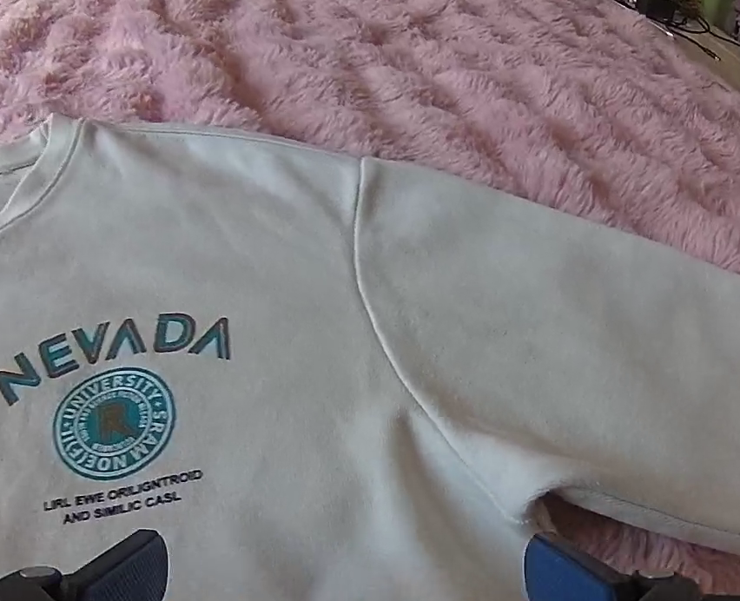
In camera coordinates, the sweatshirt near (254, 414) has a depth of 22 cm.
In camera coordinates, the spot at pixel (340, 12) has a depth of 59 cm.
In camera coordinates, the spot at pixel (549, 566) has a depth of 13 cm.
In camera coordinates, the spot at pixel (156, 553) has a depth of 13 cm.
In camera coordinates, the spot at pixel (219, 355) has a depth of 24 cm.
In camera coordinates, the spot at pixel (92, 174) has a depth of 32 cm.
